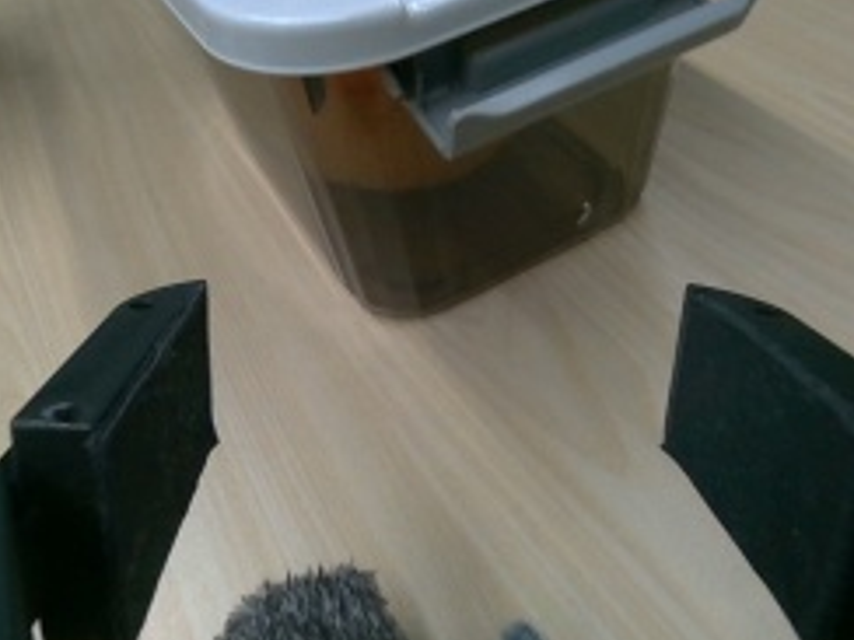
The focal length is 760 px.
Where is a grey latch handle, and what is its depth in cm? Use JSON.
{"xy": [463, 120], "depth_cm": 17.3}
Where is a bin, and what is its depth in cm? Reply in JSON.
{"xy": [456, 8], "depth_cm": 17.1}
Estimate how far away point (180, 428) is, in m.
0.087
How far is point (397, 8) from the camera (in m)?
0.167
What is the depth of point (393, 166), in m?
0.217
